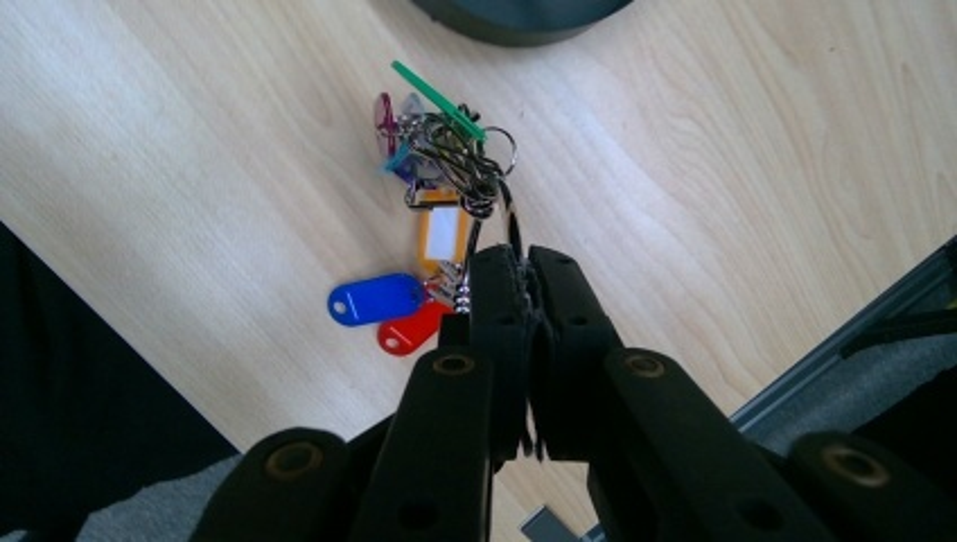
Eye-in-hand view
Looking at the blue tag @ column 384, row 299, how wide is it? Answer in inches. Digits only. 0.9
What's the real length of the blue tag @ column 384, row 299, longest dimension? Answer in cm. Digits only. 4.6
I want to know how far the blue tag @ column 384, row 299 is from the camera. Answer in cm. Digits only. 23.4
